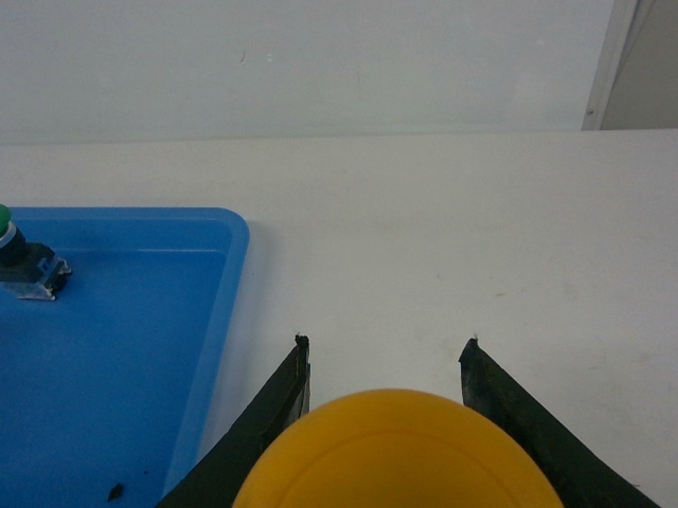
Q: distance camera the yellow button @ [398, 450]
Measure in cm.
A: I'd say 6.2 centimeters.
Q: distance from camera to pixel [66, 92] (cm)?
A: Its depth is about 45.6 centimeters.
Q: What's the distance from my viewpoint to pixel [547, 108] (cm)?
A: Maybe 45.5 centimeters.
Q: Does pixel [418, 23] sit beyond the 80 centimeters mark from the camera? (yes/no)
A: No.
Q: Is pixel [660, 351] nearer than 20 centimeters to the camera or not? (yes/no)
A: No.
